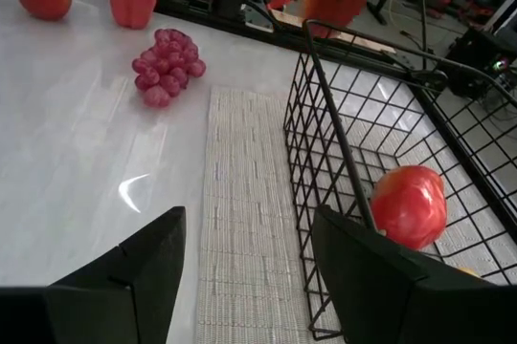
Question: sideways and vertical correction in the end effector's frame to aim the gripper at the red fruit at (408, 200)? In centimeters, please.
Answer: right: 14.5, then down: 6.0

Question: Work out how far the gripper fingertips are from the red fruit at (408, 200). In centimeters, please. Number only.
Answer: 21.4

